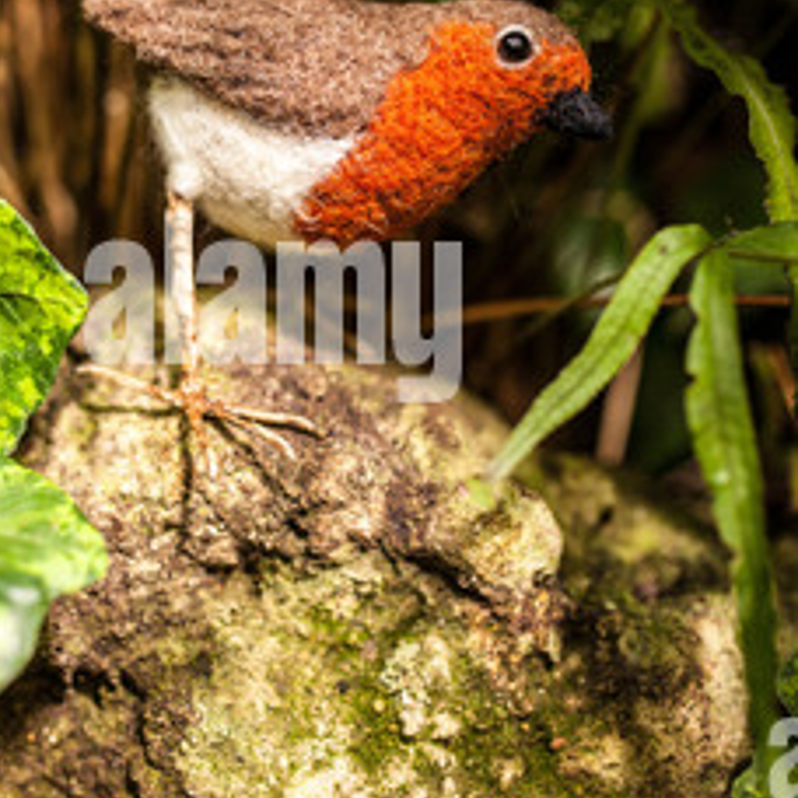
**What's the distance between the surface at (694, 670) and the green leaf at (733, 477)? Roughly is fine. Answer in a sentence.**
Taking depth into account, the surface at (694, 670) and the green leaf at (733, 477) are 0.07 m apart.

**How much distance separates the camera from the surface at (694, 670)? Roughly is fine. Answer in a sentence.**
The distance between the camera and the surface at (694, 670) comes out to 0.26 m.

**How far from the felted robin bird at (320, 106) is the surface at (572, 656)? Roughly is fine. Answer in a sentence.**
The distance from the surface at (572, 656) to the felted robin bird at (320, 106) is 0.12 m.

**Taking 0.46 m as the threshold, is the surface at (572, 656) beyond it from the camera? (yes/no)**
No.

